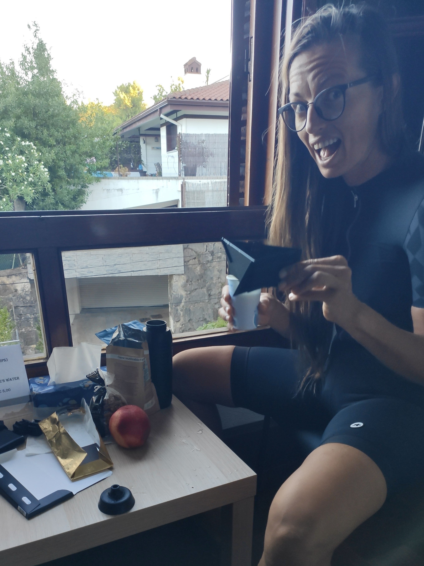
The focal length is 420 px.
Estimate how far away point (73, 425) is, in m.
0.990
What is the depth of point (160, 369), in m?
1.046
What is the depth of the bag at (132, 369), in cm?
106.1
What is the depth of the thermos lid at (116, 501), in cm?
75.5
